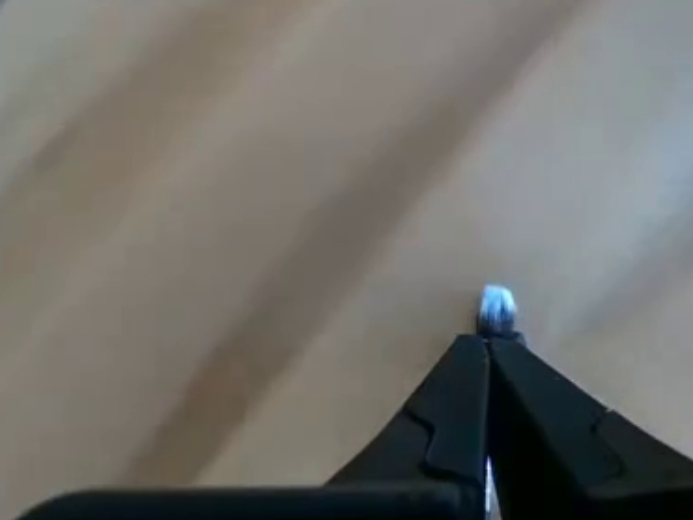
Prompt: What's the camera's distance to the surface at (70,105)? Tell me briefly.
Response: About 11.3 cm.

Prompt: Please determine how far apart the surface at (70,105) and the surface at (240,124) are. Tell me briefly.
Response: Somewhere around 3.0 cm.

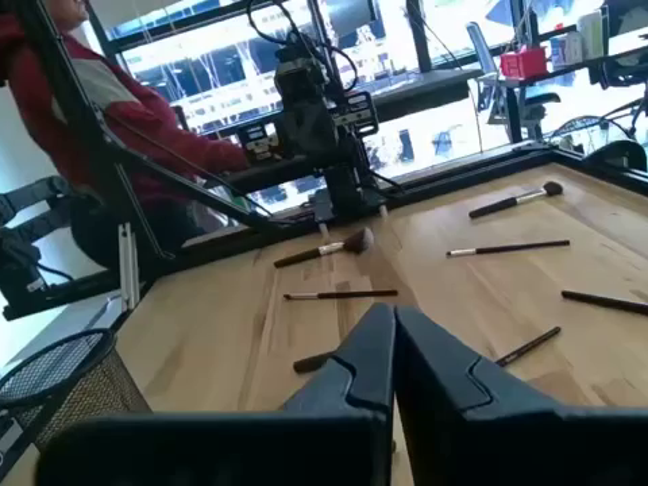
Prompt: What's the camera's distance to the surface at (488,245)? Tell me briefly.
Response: About 53.0 cm.

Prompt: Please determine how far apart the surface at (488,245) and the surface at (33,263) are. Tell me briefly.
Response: Somewhere around 78.6 cm.

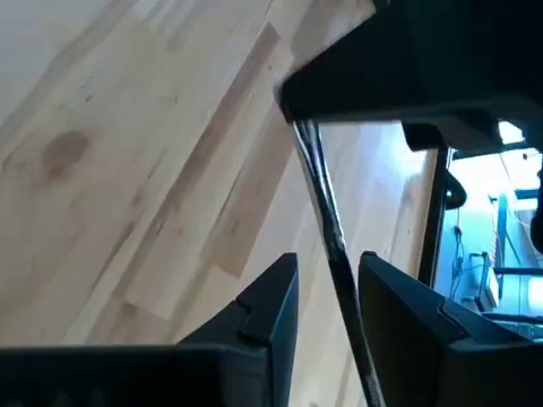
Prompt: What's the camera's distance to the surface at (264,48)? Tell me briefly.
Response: About 35.0 cm.

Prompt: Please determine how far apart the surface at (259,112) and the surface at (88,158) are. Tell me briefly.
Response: Somewhere around 15.7 cm.

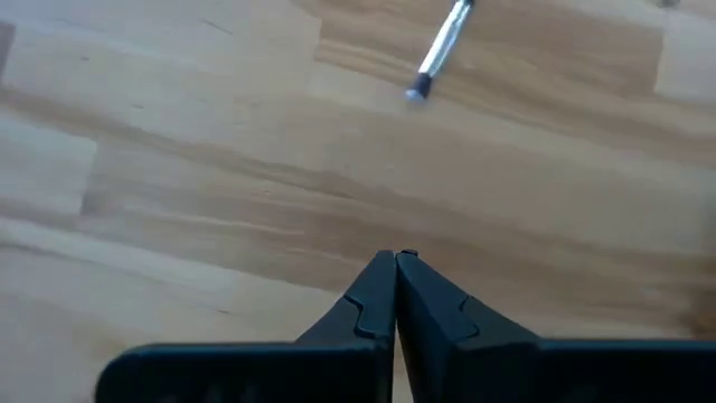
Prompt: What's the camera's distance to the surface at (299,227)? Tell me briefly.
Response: About 17.3 cm.

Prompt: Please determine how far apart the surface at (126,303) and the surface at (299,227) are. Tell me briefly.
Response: Somewhere around 8.7 cm.

